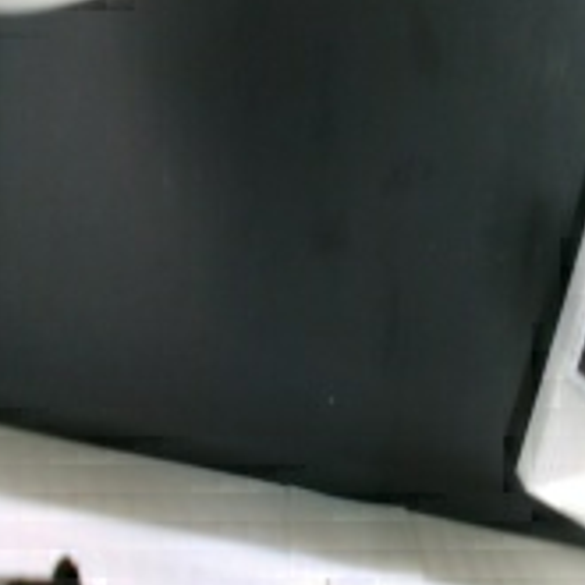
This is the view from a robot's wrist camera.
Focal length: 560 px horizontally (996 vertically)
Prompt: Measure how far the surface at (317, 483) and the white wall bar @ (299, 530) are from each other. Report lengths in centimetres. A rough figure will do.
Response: 2 centimetres

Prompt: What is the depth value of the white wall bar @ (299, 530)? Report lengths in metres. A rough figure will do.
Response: 0.22 metres

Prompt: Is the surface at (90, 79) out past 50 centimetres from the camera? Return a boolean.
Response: False

